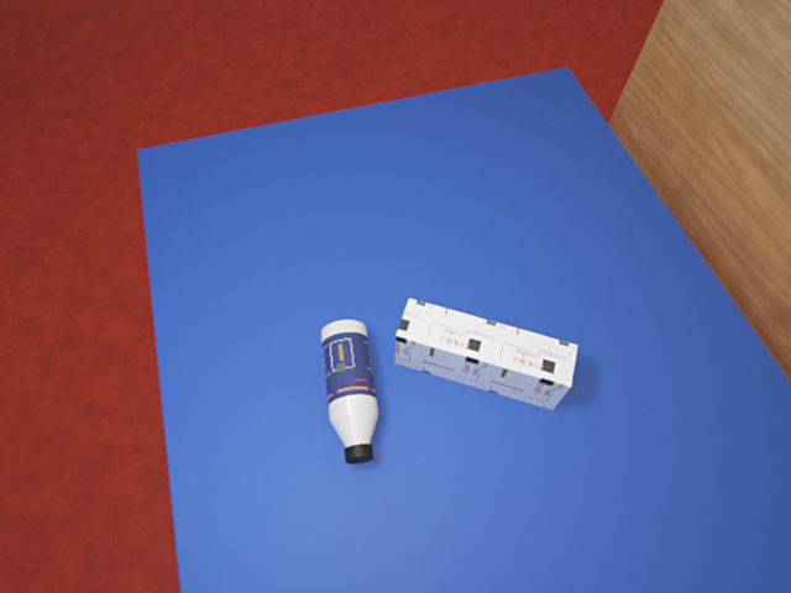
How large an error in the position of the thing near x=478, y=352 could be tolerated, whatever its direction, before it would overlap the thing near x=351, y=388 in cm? 2.9
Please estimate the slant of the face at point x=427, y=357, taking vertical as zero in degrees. 0
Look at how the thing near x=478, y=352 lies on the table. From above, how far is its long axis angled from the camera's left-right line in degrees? 17
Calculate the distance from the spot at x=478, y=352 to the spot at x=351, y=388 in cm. 14.2
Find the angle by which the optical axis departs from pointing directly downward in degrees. 31
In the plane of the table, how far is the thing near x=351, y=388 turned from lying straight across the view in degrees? 81
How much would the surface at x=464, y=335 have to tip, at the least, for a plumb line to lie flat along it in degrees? 90
